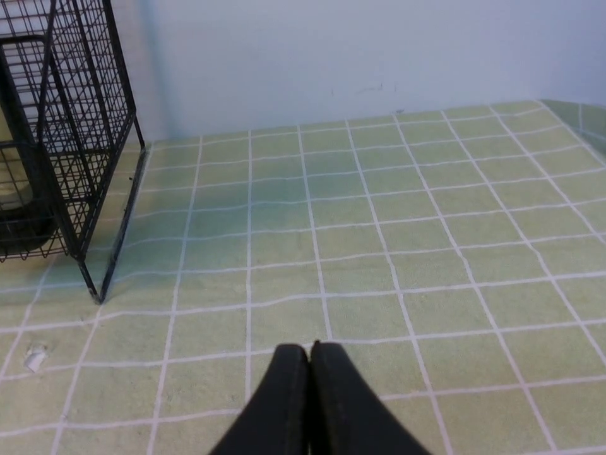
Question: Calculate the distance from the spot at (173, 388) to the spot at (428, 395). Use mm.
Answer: 136 mm

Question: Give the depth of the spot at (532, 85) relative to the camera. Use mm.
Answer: 588 mm

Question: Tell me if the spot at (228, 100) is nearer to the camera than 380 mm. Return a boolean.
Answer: false

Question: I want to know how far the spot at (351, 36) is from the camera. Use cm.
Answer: 54.5 cm

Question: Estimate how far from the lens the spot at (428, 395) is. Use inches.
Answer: 11.6 in

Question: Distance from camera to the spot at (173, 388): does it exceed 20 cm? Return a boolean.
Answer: true

